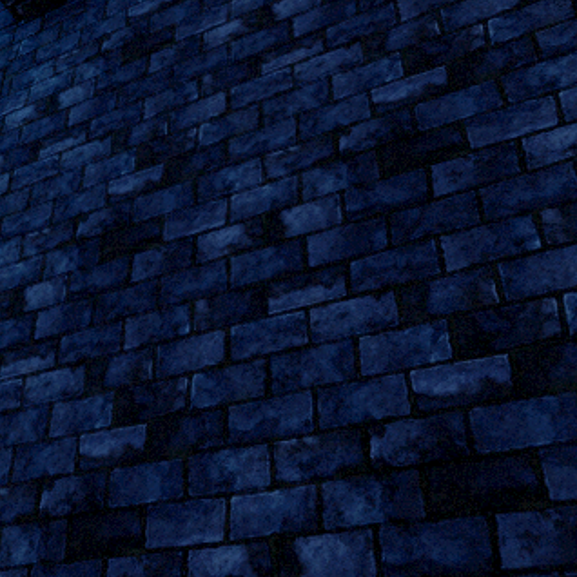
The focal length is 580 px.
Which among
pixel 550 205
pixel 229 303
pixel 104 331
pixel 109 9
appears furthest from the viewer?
pixel 109 9

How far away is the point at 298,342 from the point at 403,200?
2.50 ft

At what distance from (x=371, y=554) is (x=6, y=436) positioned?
6.15ft

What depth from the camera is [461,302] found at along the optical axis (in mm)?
2220

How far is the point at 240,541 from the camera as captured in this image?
2030mm

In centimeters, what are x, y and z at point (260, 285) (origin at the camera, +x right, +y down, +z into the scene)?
(-12, 1, 263)

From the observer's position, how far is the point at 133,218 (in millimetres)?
3185

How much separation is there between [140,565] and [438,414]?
128 centimetres

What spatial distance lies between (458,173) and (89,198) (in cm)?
202

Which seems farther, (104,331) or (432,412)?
(104,331)

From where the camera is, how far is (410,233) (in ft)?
8.12

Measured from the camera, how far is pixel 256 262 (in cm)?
271

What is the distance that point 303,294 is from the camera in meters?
2.51

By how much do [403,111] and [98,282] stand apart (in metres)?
1.70

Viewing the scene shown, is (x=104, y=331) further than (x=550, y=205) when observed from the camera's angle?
Yes

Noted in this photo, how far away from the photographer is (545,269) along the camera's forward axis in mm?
2166

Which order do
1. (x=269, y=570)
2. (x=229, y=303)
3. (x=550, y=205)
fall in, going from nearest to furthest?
(x=269, y=570) → (x=550, y=205) → (x=229, y=303)

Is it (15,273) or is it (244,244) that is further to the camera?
(15,273)

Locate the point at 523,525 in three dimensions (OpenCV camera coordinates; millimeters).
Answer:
(746, 750, 1723)

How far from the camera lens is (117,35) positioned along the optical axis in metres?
4.16

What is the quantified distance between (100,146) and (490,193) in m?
2.29

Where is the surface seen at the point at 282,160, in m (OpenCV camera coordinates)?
(-0.03, -0.59, 2.98)

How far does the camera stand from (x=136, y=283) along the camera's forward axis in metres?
2.93
